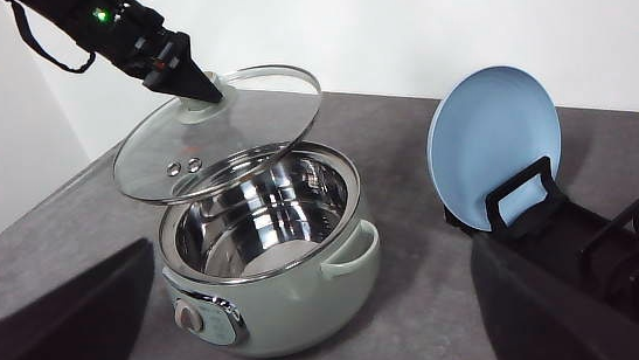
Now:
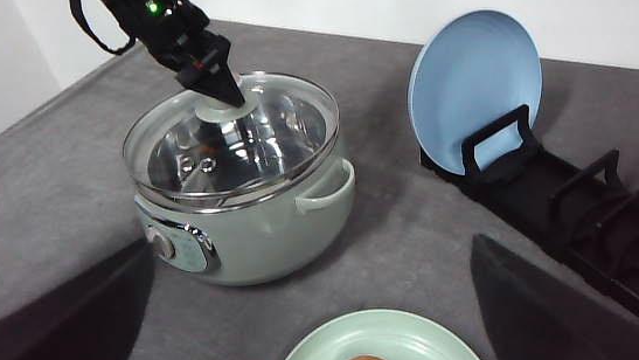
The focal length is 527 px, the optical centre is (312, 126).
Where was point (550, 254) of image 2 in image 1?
hidden
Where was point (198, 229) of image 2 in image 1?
[225, 301]
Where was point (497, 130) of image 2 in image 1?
[520, 183]
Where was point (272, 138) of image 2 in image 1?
[295, 201]
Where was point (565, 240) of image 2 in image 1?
[600, 295]
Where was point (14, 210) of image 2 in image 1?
[45, 286]
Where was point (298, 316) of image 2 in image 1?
out of view
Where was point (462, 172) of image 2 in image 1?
[488, 228]
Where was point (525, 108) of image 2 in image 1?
[546, 159]
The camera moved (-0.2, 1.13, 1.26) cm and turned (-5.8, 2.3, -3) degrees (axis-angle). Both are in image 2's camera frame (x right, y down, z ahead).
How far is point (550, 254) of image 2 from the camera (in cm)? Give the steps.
Match in image 1: hidden, so can't triangulate
Estimated depth ~ 56.1 cm
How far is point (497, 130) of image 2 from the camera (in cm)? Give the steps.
Match in image 1: (520, 183)
Lens distortion: small
Without the rotation = (520, 183) rotated by (5.8, -2.3, 3) degrees = (493, 139)
Shift in y = 139 - 130 = 9 px, too small to triangulate
Estimated depth ~ 63.2 cm
